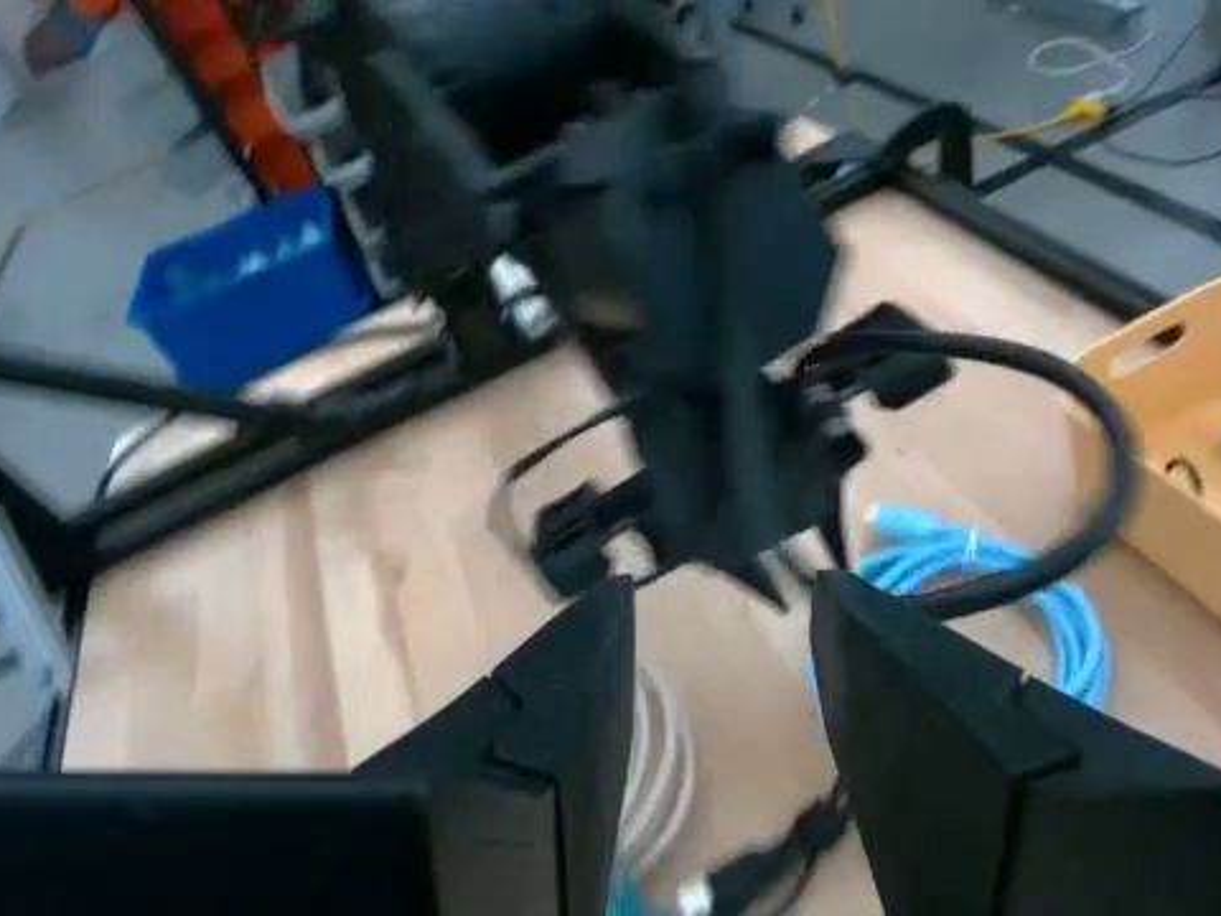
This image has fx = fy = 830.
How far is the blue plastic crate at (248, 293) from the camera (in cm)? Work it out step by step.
Real size ≈ 54.1 cm
Edge pixels: (153, 339), (352, 248)
Size in pixels = sqrt((352 - 153)^2 + (339 - 248)^2) = 219 px
Distance from the camera = focal length * real size / size in pixels = 830 * 54.1 / 219 = 205.0 cm
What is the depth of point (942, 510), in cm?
46.1
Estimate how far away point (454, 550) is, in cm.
54.7
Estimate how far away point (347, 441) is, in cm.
65.1
